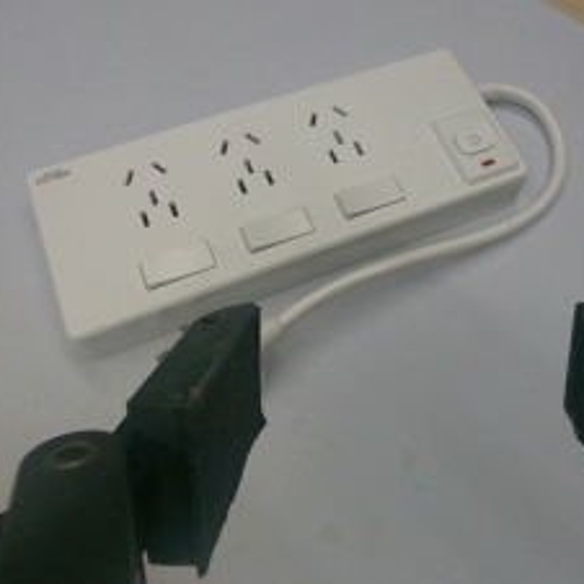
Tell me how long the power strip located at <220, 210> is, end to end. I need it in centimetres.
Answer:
roughly 20.9 cm
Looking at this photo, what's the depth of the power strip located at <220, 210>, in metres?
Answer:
roughly 0.246 m
